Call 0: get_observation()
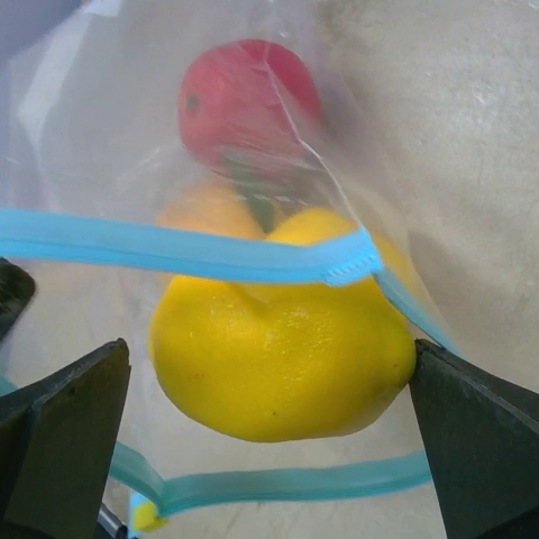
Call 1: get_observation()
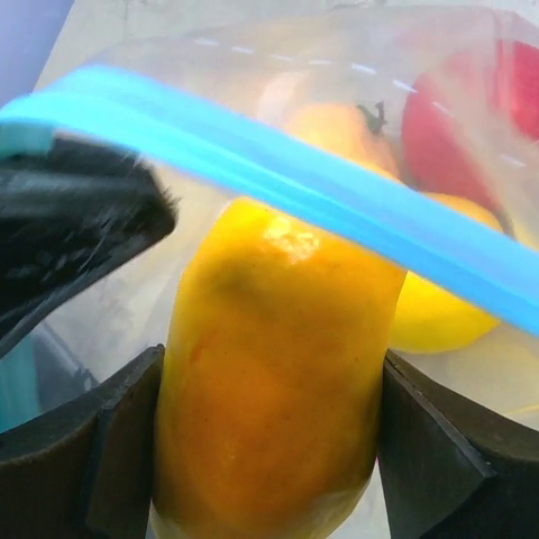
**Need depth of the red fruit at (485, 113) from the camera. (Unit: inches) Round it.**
11 in

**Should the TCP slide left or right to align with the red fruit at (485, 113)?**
right

